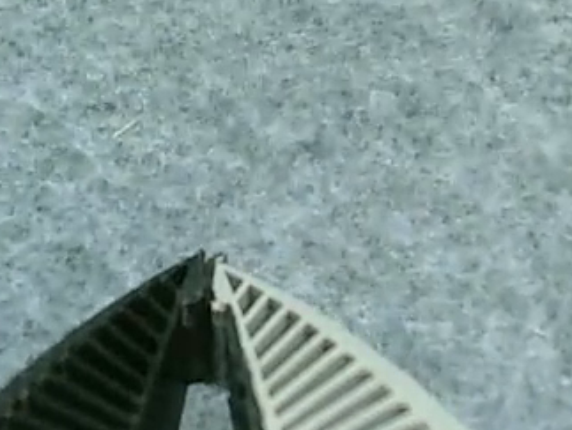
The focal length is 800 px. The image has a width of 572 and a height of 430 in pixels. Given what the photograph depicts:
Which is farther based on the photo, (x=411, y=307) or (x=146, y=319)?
(x=411, y=307)

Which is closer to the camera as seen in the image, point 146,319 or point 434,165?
point 146,319

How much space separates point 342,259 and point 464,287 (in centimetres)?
2.1

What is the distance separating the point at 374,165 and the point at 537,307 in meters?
0.04

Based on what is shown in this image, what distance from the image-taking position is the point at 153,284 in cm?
12.1

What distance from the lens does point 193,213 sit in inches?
5.49

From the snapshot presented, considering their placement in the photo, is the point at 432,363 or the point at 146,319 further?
the point at 432,363

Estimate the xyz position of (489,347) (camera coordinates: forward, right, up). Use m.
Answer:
(0.138, 0.034, -0.022)

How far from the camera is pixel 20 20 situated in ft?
0.47

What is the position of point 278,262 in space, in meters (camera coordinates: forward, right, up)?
(0.139, -0.001, -0.008)

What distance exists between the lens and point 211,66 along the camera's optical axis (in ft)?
0.46

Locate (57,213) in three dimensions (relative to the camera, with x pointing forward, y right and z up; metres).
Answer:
(0.140, -0.040, 0.000)

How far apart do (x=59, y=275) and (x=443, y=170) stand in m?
0.07

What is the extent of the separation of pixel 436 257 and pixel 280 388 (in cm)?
4.8

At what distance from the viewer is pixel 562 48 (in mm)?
140

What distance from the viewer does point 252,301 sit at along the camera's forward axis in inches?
4.71

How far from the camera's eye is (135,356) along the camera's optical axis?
0.351 ft

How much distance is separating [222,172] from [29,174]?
1.36 inches

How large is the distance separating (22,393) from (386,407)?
43mm

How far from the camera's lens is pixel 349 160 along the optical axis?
140mm

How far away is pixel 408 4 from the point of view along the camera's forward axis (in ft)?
0.46
